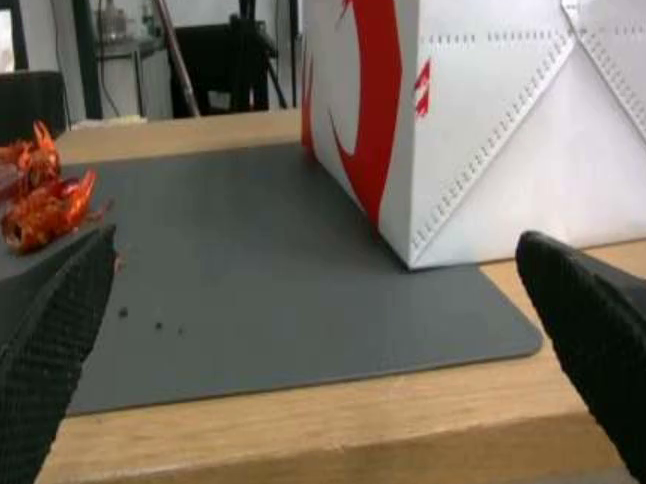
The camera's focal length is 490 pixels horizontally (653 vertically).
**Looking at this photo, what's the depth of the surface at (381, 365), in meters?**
Roughly 0.207 meters.

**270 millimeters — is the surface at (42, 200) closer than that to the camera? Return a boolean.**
False

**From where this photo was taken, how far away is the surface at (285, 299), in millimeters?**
Roughly 256 millimeters.

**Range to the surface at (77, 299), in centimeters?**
Roughly 9.7 centimeters.

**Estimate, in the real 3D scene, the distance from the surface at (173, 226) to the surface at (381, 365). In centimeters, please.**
Roughly 20.8 centimeters.

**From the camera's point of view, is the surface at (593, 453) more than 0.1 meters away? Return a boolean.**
True

